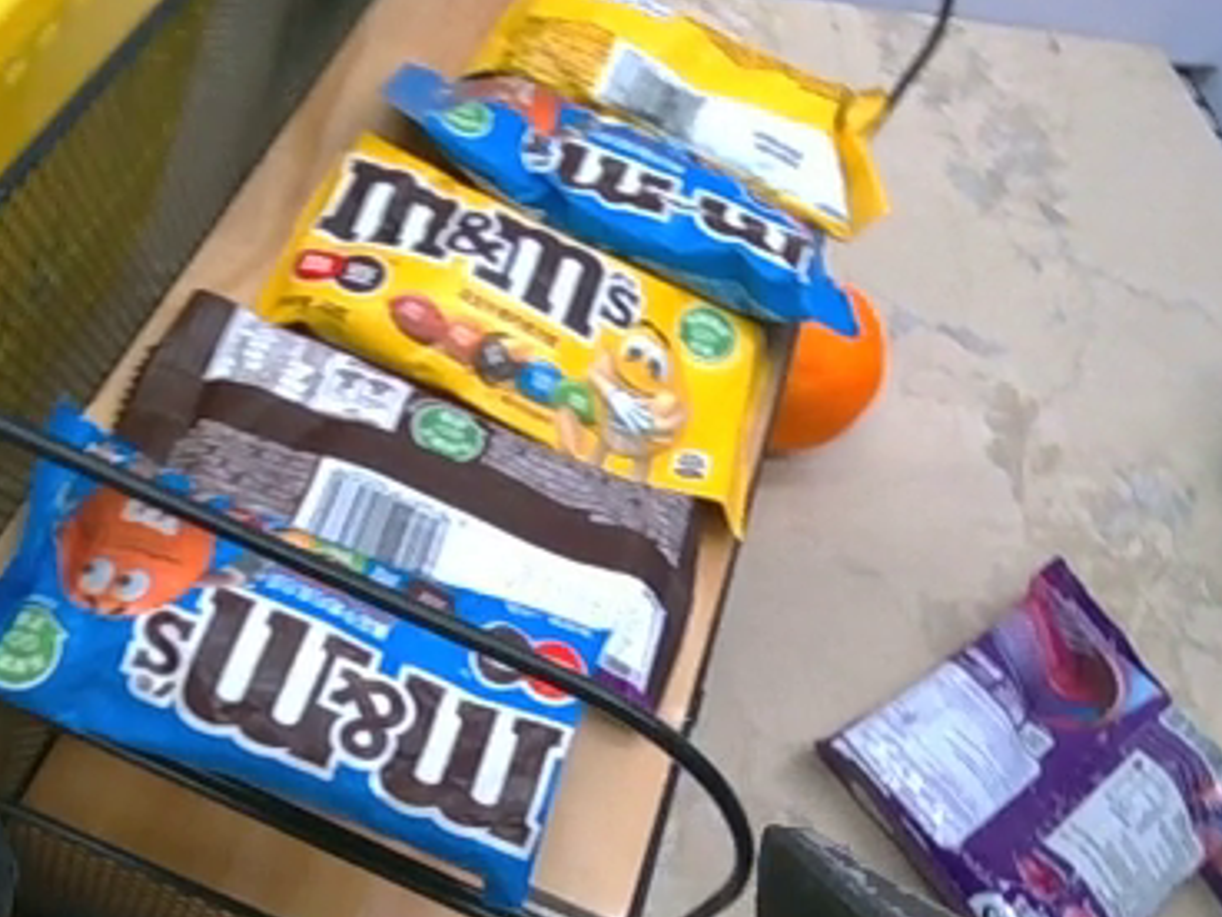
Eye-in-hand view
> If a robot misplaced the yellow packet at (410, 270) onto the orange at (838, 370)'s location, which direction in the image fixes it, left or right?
left
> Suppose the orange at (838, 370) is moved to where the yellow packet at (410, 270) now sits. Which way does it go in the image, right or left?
left
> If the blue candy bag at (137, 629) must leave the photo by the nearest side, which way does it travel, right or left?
left
